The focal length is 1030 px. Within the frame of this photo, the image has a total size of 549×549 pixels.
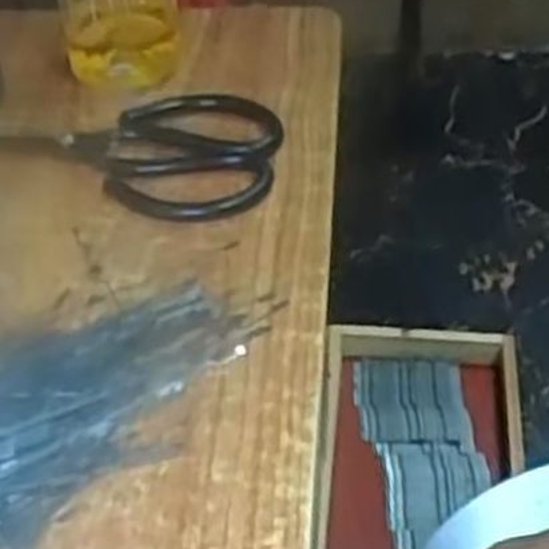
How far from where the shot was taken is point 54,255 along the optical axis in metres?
0.520

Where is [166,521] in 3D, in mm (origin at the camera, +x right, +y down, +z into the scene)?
(-42, 96, 404)

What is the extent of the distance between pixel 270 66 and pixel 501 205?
3.644 ft

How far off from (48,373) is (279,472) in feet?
0.371

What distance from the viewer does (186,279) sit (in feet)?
1.632

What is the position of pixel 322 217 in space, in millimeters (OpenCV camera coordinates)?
(25, -30, 536)

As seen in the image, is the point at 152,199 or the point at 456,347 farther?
the point at 456,347

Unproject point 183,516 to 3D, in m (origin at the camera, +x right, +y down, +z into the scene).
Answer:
(-0.036, 0.094, 0.406)

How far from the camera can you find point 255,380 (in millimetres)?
454

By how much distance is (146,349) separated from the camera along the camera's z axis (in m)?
0.467

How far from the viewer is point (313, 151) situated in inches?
22.70

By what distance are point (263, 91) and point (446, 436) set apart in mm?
605

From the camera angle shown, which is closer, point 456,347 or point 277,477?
point 277,477

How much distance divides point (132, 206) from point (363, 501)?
620 millimetres

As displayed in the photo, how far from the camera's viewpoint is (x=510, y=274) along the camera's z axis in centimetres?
155.7

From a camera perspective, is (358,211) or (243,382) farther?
(358,211)

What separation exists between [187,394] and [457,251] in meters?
1.226

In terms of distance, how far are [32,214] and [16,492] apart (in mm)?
174

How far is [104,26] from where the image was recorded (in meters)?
0.635

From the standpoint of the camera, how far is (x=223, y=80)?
63.3 centimetres

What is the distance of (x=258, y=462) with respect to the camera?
425 mm

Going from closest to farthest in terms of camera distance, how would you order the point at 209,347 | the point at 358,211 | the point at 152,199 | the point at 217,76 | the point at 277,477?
the point at 277,477, the point at 209,347, the point at 152,199, the point at 217,76, the point at 358,211

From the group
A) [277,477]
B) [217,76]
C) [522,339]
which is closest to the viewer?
[277,477]
